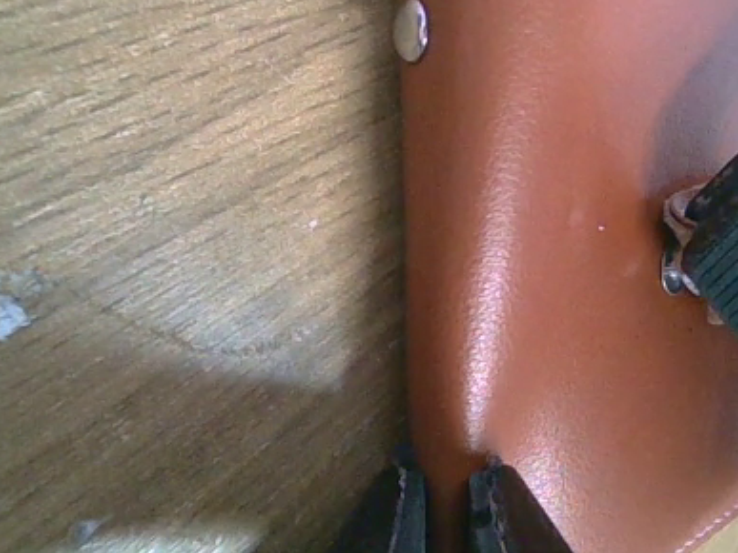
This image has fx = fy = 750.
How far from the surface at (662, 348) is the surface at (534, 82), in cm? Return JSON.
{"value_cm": 5.1}
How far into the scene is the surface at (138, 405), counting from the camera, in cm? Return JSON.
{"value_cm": 7.2}
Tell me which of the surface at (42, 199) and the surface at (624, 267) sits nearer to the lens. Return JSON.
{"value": "surface at (42, 199)"}
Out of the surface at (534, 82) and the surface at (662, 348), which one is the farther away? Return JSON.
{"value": "surface at (662, 348)"}
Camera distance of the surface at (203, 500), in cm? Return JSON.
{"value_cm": 7.9}
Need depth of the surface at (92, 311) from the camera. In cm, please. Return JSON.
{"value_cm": 6.8}
